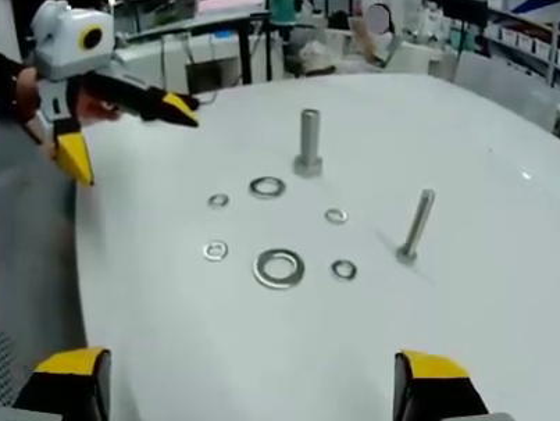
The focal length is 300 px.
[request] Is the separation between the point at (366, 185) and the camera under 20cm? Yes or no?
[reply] no
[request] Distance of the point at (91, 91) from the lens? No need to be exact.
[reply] About 26cm.
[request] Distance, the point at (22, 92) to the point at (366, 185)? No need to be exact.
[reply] Looks like 38cm.
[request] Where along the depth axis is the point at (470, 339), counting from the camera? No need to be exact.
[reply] Close to 15cm.
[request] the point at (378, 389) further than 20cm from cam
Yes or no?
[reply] no
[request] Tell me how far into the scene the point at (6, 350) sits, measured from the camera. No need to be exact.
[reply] Around 10cm.
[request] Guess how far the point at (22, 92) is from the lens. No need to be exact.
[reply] Close to 20cm.
